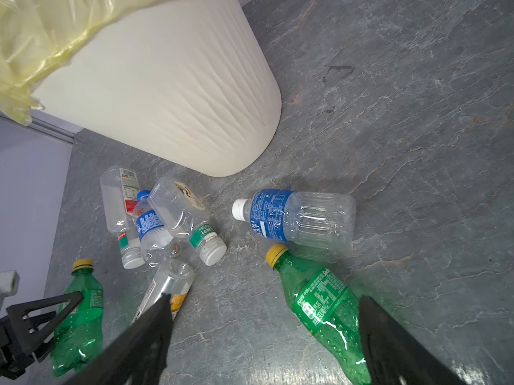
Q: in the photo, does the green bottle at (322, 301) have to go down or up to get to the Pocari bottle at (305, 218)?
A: Up.
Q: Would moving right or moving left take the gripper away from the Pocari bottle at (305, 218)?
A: Left.
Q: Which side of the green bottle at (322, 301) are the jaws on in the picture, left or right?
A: Left.
